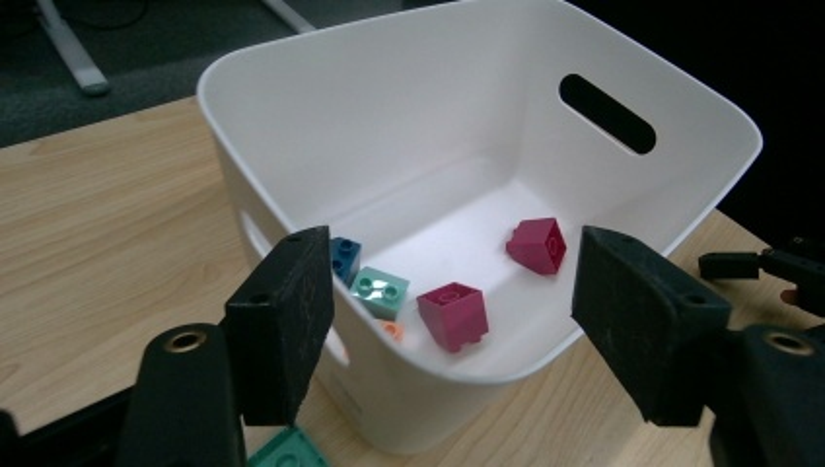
In the real world, how wide is the magenta brick at x=450, y=306? Answer: 1.5 inches
For this image, determine the depth of the magenta brick at x=450, y=306. Answer: 10.0 inches
